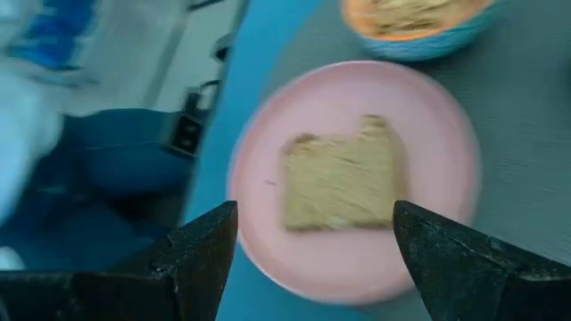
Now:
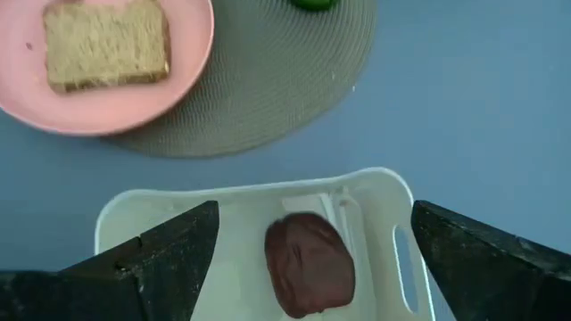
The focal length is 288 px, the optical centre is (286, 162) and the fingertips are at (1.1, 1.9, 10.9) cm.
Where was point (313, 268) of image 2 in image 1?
out of view
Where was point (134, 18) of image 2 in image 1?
[365, 154]
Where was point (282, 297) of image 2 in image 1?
out of view
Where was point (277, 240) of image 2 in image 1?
out of view
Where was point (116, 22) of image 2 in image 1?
[347, 160]
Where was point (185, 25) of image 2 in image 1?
[424, 156]
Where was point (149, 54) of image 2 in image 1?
[383, 196]
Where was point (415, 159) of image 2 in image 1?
out of view
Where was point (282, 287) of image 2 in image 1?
out of view
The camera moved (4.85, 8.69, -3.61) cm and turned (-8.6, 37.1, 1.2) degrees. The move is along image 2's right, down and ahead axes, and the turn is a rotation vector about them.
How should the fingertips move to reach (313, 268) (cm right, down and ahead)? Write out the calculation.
Same point in image 1: out of view, so can't triangulate
Depth ≈ 18.1 cm
Right of the camera = (x − centre x) × depth / focal length = (313 − 286) × 18.1 / 288 = 1.7 cm
Down from the camera = (y − centre y) × depth / focal length = (268 − 162) × 18.1 / 288 = 6.7 cm
From the fingertips = (right, down, depth) − fingertips = (1.7, 6.7, 18.1) − (1.1, 1.9, 10.9) = (0.6, 4.8, 7.2) cm
Between the fingers? no
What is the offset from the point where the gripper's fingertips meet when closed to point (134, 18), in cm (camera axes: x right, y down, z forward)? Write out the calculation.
Same point in image 1: (365, 154)
Lens distortion: small
Corrected for the turn = (365, 154) rotated by (8.6, -37.1, -1.2) degrees = (170, 108)
Shift in y = 108 − 18 = 90 px
Pixels from centre = 108 − 162 = -54 px
Depth = (focal length × move down − pixels from centre × move ahead) / shift = (288 × 8.69 − (-54) × (-3.61)) / 90 = (2502.72 − 194.94) / 90 = 2307.78 / 90 = 25.6 cm
Right of the camera ≈ -13.7 cm
Down from the camera ≈ -13.0 cm
From the fingertips = (right, down, depth) − fingertips = (-13.7, -13.0, 25.6) − (1.1, 1.9, 10.9) = (-14.8, -14.9, 14.7) cm
Between the fingers? no
